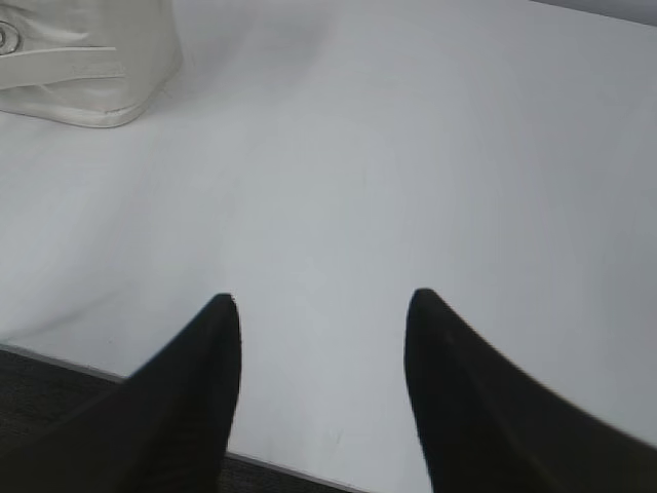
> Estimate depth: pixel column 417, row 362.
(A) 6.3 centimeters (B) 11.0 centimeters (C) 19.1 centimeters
B
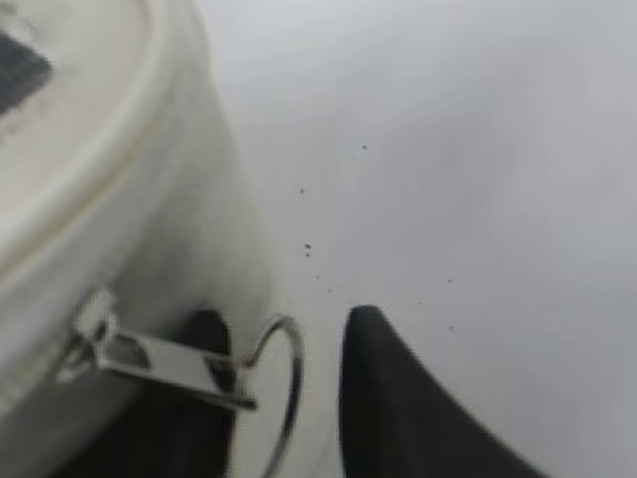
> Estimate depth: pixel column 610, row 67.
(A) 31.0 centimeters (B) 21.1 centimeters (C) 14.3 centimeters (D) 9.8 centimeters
B
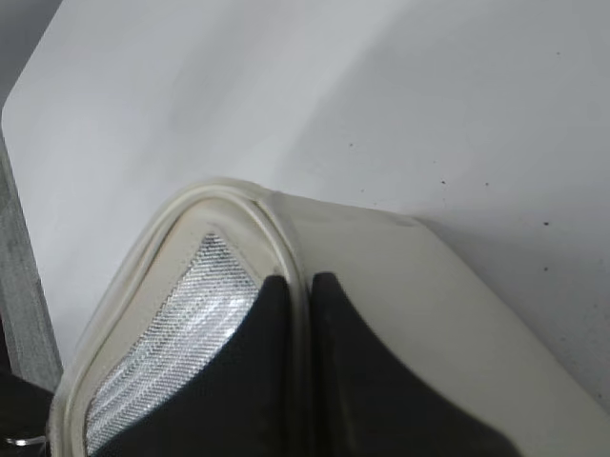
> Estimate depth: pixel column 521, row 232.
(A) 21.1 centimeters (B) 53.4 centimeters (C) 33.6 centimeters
A
